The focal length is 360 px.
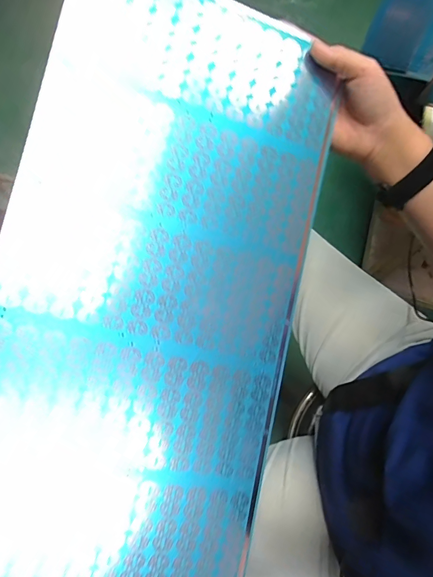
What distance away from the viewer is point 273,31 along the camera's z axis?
0.345 metres

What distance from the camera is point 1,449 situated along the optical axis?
25.4 centimetres

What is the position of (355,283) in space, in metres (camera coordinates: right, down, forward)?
(0.213, -0.002, 0.556)

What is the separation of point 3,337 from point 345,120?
367 mm

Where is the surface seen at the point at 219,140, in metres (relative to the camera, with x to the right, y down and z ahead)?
(0.002, -0.128, 0.328)

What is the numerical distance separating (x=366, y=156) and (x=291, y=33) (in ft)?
0.438

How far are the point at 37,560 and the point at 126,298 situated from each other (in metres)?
0.206

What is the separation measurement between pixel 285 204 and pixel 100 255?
17.1 centimetres

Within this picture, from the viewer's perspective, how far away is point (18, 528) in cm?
25.2

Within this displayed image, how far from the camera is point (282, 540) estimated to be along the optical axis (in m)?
0.408

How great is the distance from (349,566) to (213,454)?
242 mm

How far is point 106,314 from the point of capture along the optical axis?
0.289 metres

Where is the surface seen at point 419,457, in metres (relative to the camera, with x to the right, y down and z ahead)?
(0.146, 0.125, 0.253)

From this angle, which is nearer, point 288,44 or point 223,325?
point 223,325

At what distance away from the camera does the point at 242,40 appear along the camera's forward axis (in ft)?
1.112

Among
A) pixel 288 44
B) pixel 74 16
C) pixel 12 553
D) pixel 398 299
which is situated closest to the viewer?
pixel 12 553

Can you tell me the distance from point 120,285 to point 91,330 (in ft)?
0.141

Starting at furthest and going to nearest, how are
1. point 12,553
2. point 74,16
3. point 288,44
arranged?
point 288,44, point 74,16, point 12,553

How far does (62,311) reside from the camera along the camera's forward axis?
28.0 centimetres

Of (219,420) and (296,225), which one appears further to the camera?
(296,225)

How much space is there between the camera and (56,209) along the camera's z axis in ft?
0.934

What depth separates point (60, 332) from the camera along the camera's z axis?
27.8 centimetres
